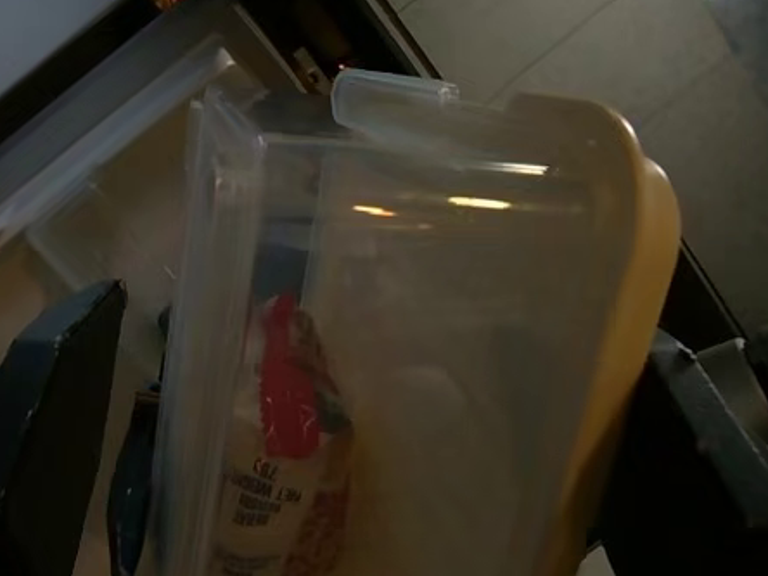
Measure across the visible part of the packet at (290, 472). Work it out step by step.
Real size ≈ 1.6 cm
Edges: (225, 463), (347, 481)
Apparent size = sqrt((347 - 225)^2 + (481 - 463)^2) = 123 px
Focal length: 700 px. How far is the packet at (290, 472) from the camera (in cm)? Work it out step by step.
Distance from the camera = focal length * real size / apparent size = 700 * 1.6 / 123 = 9.1 cm
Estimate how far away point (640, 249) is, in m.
0.071
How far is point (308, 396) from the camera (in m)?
0.088
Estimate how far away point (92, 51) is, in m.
0.573
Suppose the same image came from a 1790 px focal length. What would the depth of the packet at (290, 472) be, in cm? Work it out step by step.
Distance from the camera = focal length * real size / apparent size = 1790 * 1.6 / 123 = 23.3 cm
